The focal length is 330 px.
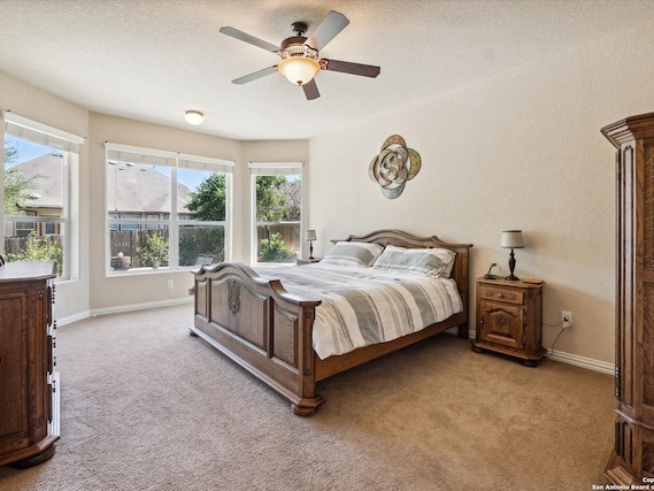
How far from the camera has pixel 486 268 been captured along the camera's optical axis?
11.2 feet

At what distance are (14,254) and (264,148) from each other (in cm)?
360

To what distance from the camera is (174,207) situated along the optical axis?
500 centimetres

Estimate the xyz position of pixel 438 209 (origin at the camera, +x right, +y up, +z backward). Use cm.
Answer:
(129, 41, -383)

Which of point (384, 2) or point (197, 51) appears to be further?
point (197, 51)

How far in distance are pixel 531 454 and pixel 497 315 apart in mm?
1467

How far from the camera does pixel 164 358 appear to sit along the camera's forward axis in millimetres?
2921

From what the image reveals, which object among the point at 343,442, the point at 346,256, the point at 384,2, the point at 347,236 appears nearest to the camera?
the point at 343,442

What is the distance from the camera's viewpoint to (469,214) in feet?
11.7

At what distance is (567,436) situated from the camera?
183cm

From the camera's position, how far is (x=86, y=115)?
418 centimetres

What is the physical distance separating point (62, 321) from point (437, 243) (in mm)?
4501

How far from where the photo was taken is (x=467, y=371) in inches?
106

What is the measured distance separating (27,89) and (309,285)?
3.68m

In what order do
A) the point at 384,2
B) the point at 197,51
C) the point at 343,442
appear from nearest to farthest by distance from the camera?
the point at 343,442
the point at 384,2
the point at 197,51

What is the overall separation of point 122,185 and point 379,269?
3792 millimetres

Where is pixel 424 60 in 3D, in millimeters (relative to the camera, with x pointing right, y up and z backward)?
(879, 1667, -2970)

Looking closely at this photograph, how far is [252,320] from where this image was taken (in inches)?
101

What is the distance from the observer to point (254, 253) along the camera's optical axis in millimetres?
5754

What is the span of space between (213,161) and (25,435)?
4.37 metres

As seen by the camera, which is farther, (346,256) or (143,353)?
(346,256)

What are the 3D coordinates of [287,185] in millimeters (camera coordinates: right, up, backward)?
(-681, 1038, -5699)

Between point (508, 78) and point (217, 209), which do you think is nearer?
point (508, 78)
